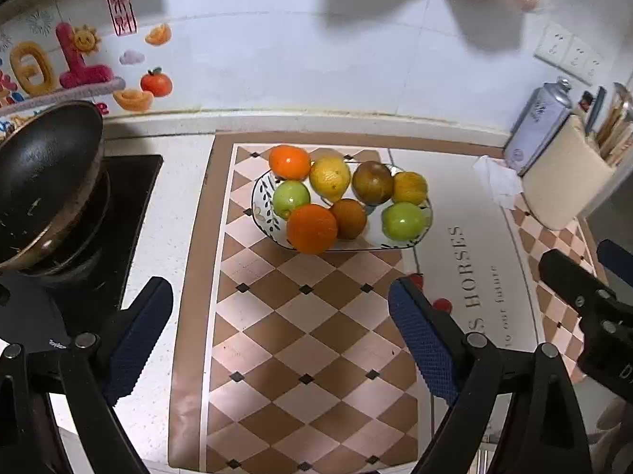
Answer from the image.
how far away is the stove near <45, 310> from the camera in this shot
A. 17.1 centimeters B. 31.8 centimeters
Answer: B.
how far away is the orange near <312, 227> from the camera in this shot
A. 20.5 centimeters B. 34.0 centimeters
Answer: B.
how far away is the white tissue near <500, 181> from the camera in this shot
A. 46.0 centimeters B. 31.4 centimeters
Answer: A.
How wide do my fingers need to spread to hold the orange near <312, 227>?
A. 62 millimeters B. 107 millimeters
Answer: A.
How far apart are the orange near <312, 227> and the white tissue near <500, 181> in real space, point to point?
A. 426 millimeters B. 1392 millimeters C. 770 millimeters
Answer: A.
